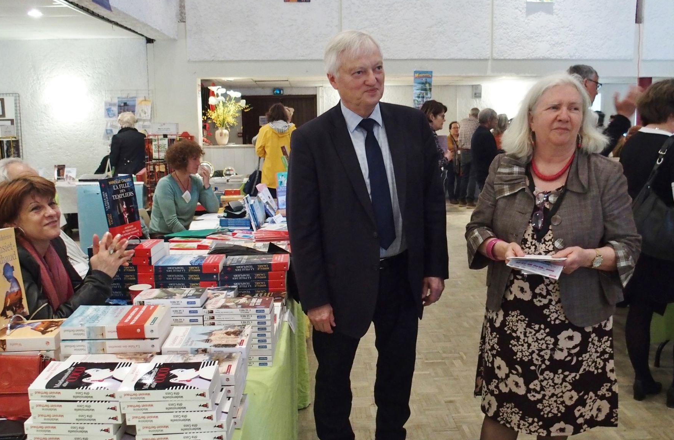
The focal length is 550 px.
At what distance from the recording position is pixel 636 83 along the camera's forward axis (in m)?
9.38

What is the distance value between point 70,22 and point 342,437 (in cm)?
671

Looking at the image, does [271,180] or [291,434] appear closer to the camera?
[291,434]

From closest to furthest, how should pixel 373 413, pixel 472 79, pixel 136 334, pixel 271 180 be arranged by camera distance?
pixel 136 334
pixel 373 413
pixel 271 180
pixel 472 79

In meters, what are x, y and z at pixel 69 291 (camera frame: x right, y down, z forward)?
(-0.99, 0.27, 2.06)

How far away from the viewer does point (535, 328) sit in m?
1.78

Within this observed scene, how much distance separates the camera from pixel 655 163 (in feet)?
8.50

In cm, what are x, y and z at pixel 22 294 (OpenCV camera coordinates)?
(-89, 21, 158)

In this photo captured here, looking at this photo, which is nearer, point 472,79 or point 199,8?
point 199,8

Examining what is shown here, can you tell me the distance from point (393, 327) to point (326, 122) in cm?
80

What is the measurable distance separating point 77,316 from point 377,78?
117cm

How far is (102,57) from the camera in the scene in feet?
27.8

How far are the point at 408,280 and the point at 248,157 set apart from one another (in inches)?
300

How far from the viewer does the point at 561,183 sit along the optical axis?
1795mm

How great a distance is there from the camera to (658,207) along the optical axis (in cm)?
261

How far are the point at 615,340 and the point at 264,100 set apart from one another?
397 inches

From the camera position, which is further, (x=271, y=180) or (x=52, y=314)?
(x=271, y=180)

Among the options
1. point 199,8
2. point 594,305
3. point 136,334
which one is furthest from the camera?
point 199,8

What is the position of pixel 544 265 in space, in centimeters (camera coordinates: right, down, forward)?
(62, 13, 163)

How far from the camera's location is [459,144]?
10535 mm

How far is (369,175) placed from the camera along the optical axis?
6.30 feet

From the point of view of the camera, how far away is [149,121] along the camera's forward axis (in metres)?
8.43

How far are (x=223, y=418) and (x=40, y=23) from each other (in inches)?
292
